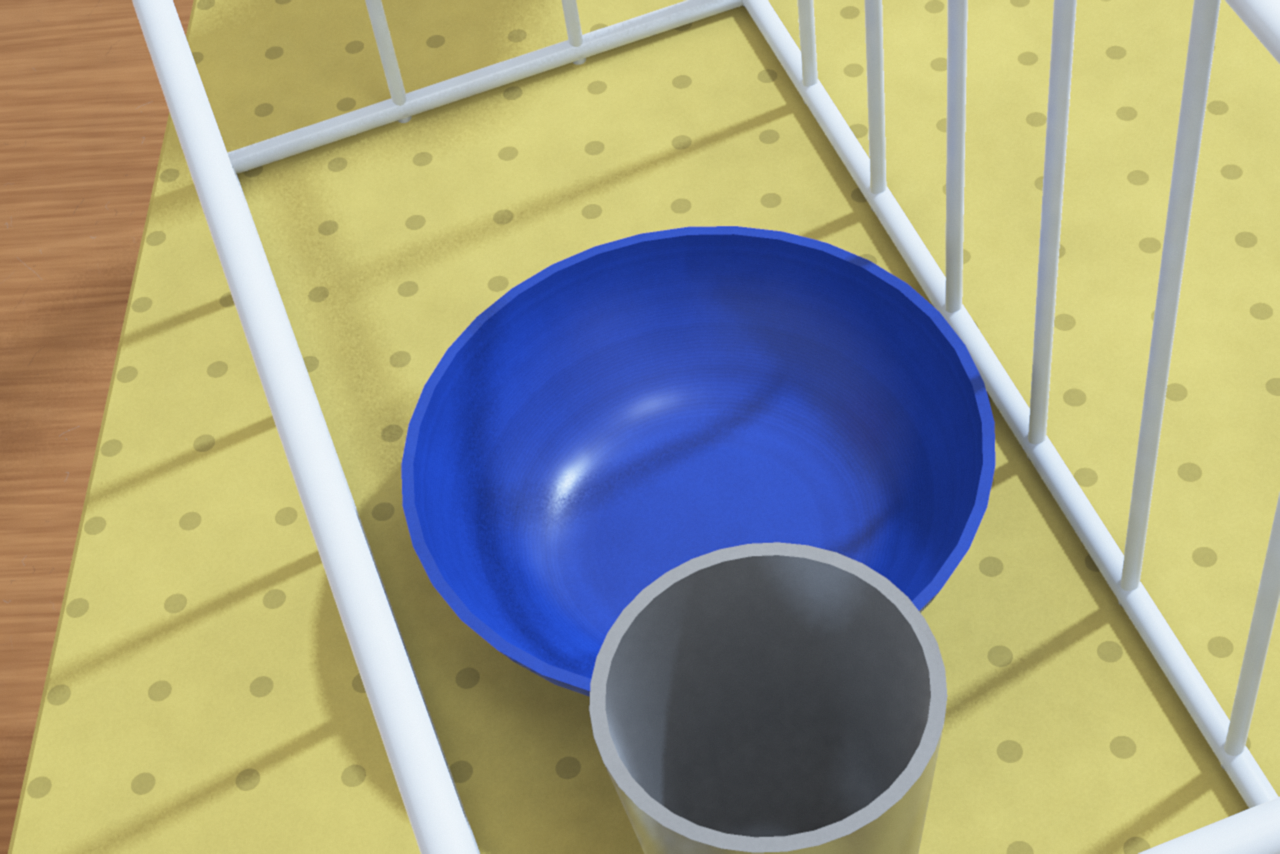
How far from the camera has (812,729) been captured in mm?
462

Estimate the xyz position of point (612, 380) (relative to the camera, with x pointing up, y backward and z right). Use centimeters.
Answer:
(1.3, -58.0, -0.7)

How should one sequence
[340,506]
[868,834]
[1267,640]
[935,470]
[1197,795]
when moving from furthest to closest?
[935,470], [1197,795], [1267,640], [868,834], [340,506]

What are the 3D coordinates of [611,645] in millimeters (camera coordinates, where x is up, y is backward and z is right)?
(-42, -412, -5)

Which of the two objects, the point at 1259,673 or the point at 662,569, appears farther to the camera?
the point at 662,569

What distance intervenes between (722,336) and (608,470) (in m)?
0.048

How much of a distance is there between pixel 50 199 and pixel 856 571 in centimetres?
139.8

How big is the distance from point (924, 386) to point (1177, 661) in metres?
0.094

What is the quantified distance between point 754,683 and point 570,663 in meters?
0.080

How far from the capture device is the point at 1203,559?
0.542 metres

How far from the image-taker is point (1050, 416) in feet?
1.886

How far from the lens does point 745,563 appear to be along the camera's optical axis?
1.388 ft

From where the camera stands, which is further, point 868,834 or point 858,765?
point 858,765

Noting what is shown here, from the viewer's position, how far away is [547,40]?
2.260ft

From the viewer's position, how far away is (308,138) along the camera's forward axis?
66.3 centimetres

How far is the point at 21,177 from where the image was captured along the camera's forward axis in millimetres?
1721

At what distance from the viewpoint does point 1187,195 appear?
41.9cm

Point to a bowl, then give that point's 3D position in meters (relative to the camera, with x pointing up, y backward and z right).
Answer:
(688,433), at (-0.002, -0.579, 0.013)
